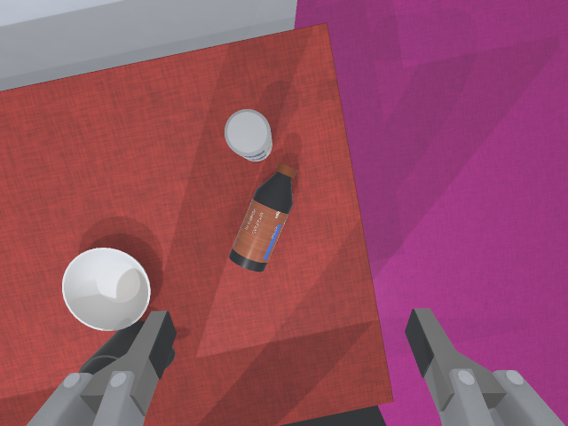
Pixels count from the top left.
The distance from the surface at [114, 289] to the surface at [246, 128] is 36 centimetres.
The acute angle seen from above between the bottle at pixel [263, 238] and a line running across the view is 67°.
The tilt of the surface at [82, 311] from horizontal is 62°.
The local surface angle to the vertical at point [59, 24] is 0°.
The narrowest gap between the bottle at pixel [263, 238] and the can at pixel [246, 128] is 2 centimetres.
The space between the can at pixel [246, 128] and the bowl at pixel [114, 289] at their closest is 22 centimetres.
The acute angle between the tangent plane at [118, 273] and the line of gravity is 90°.
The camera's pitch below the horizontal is 83°.
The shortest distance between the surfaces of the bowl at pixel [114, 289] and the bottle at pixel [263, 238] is 13 centimetres.
